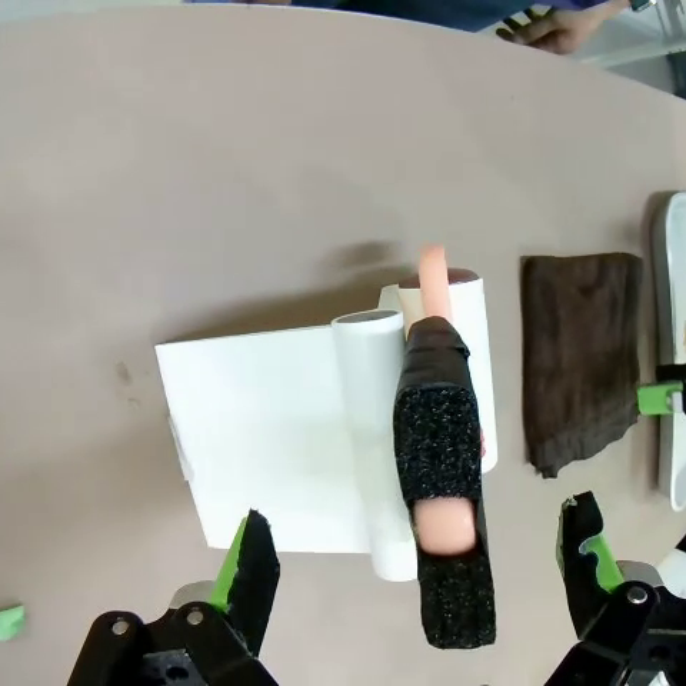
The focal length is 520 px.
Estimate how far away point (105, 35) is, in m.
0.181
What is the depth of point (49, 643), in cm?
19.0
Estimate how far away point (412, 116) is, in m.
0.281
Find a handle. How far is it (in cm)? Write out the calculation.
Pixel: (440, 486)
Endpoints: (395, 451), (482, 445)
Apparent size = sqrt((482 - 395)^2 + (451 - 445)^2) = 87 px
Real size: about 2.1 cm
Depth = focal length * real size / apparent size = 520 * 2.1 / 87 = 12.6 cm
